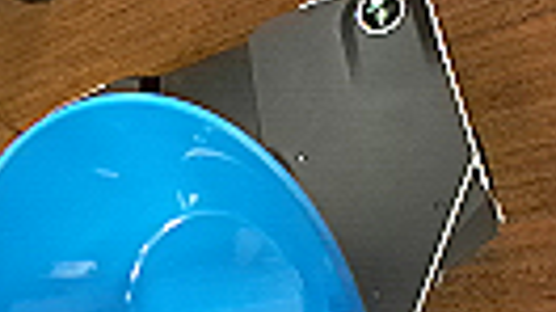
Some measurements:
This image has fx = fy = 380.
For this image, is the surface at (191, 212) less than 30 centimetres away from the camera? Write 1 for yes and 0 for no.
1

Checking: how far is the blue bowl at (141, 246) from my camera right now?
19.4 centimetres

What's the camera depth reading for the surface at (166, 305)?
17.8 centimetres

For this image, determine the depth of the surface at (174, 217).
19.9 centimetres

